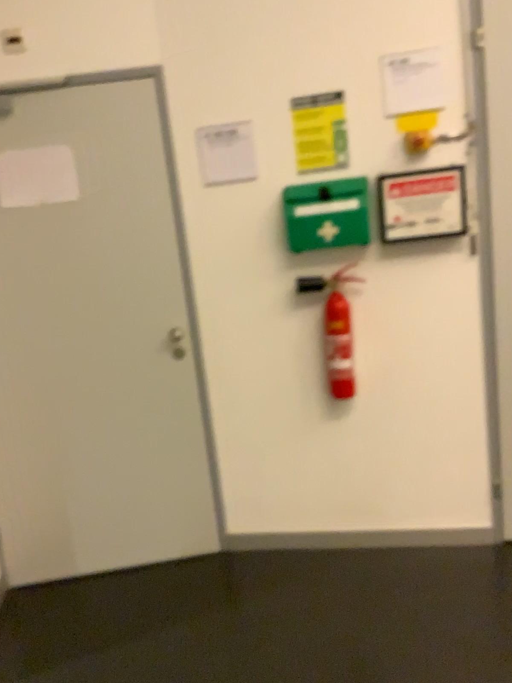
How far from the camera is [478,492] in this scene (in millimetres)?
2891

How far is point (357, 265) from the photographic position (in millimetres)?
2722

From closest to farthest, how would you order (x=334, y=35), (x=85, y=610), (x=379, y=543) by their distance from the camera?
1. (x=334, y=35)
2. (x=85, y=610)
3. (x=379, y=543)

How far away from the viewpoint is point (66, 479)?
9.54ft

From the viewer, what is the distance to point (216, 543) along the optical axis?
307 centimetres

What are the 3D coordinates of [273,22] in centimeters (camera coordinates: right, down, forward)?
(7, -117, 254)

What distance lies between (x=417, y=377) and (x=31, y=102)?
6.01 feet

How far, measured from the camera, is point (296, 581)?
2.81 m

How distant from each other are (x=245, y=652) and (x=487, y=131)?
6.71 ft

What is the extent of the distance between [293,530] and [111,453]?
33.8 inches

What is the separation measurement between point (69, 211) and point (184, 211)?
447mm

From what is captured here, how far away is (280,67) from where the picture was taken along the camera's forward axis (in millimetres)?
2574

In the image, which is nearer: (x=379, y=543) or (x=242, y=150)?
(x=242, y=150)

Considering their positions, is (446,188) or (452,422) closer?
(446,188)

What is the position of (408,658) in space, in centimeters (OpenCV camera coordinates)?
(50, 104, 230)

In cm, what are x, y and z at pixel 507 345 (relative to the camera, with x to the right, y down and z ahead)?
(97, 1, 271)

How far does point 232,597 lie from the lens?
2740 mm

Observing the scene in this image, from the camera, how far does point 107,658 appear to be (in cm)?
246

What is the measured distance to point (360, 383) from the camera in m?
2.83

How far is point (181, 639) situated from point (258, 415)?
2.98ft

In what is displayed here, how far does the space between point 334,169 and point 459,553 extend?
1629mm

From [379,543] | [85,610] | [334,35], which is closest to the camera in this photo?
[334,35]

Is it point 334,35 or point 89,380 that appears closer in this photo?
point 334,35
